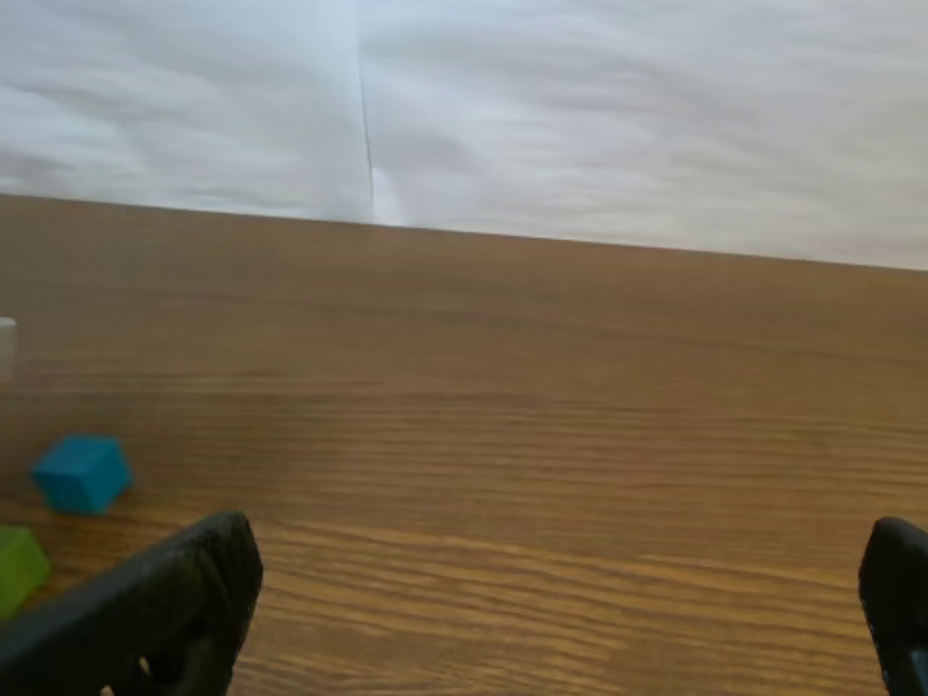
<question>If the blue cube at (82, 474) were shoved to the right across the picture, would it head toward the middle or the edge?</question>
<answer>the middle</answer>
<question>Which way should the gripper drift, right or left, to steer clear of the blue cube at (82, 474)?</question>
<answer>right</answer>
